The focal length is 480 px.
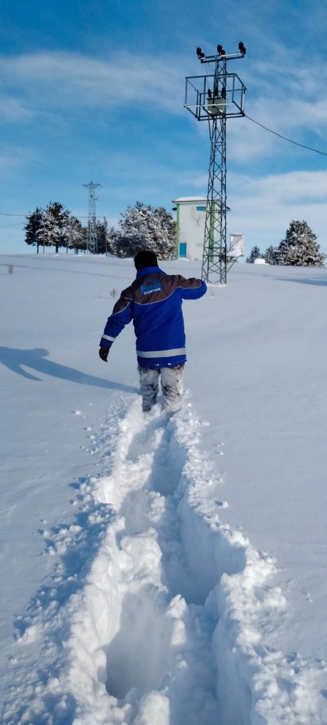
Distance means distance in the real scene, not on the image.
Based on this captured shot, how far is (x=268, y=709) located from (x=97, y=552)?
107 centimetres

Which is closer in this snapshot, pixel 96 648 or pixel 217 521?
pixel 96 648

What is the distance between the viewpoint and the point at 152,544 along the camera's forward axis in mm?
2686

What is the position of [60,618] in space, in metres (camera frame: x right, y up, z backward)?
(-0.43, -1.06, -2.02)

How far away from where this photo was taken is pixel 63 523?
109 inches

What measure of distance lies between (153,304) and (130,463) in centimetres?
162

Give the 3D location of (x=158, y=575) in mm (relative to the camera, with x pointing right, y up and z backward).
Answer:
(-25, -1125, -2562)

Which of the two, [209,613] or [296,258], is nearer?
[209,613]

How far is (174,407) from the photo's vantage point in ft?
16.1

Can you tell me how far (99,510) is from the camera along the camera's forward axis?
2910 mm

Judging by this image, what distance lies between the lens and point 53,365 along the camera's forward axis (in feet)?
22.3

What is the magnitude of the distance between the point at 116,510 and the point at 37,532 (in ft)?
1.83

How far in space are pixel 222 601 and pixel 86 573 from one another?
2.10 ft

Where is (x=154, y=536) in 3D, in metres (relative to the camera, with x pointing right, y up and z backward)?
(-0.05, -1.00, -2.80)

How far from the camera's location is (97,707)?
5.73 ft

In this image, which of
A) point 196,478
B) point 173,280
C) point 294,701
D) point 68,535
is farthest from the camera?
point 173,280

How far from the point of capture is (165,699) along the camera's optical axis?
1861 millimetres

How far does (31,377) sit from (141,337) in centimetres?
203

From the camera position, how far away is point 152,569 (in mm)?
2572

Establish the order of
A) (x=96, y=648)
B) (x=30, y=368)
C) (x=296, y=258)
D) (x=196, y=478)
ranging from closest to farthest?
(x=96, y=648), (x=196, y=478), (x=30, y=368), (x=296, y=258)

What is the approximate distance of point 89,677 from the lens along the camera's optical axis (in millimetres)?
1854

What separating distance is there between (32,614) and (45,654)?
0.22 meters
